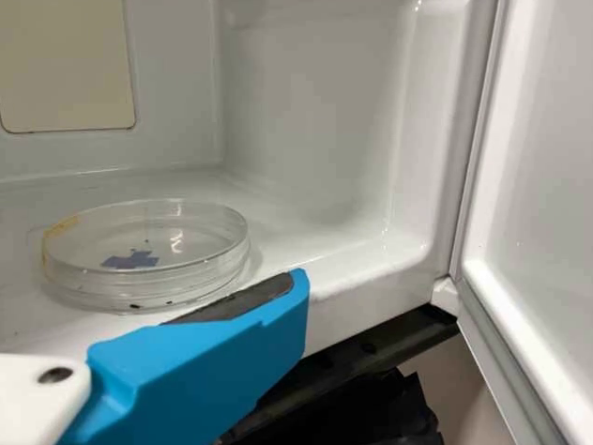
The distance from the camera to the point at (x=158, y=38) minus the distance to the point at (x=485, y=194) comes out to 0.140 meters.
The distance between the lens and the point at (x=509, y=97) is 0.185 meters.
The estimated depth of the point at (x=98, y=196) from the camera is 0.306 meters.
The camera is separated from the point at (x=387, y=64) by 0.228 meters.
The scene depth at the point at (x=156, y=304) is 0.167 meters.
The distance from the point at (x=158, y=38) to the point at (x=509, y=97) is 0.275 meters.
